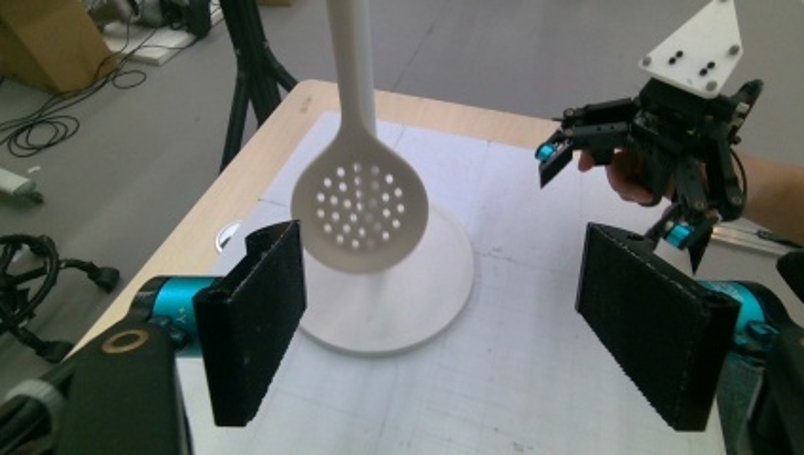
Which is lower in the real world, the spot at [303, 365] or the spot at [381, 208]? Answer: The spot at [303, 365]
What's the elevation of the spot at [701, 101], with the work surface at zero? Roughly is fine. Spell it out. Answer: Eight inches
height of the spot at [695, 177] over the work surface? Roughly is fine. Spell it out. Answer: Six inches
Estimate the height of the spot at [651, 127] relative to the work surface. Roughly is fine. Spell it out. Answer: Seven inches
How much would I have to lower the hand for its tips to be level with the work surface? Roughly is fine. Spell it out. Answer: Eleven inches
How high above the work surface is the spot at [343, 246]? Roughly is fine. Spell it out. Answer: Four inches
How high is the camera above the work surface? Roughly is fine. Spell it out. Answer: Fifteen inches
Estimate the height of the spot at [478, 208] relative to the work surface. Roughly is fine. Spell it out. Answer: Zero inches
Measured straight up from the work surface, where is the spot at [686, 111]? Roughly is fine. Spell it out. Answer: Eight inches
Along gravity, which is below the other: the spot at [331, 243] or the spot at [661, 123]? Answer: The spot at [331, 243]
